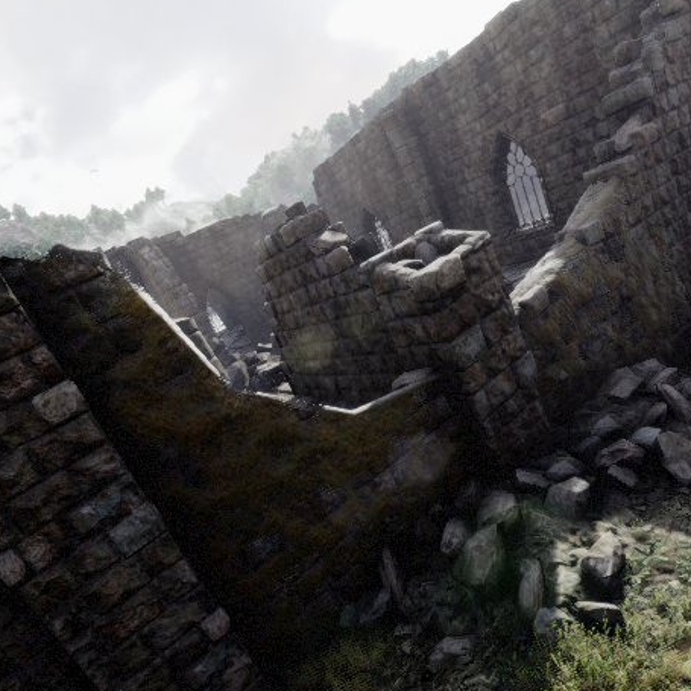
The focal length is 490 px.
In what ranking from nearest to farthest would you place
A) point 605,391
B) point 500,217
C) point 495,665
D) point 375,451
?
1. point 495,665
2. point 375,451
3. point 605,391
4. point 500,217

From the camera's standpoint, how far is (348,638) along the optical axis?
5.86 meters

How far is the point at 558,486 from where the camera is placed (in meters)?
6.25

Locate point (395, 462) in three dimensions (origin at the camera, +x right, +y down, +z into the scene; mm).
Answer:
(701, 1640, 6573)

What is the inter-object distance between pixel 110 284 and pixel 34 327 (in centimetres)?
85

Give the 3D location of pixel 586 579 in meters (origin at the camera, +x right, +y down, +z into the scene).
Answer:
(2.72, 2.64, 5.14)

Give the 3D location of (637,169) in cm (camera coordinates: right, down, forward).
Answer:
(564, -334, 967)

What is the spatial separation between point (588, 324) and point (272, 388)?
9.59 meters

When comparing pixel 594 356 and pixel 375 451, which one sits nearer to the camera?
pixel 375 451

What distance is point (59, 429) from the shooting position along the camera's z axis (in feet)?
14.9

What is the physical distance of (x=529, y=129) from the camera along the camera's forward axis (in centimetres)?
1533

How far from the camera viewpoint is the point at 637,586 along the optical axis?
4.96 m

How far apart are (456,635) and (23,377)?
5.16 metres

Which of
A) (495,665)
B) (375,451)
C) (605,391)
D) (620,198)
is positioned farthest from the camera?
(620,198)

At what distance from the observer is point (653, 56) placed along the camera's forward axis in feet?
32.6

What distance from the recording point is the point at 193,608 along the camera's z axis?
4.98 metres

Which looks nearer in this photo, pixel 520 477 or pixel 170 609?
pixel 170 609

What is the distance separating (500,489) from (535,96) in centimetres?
1261

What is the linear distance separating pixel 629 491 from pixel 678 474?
0.66m

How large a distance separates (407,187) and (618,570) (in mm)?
17336

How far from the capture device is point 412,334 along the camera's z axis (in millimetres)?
7366

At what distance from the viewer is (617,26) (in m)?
12.5

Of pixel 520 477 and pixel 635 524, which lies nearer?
pixel 635 524
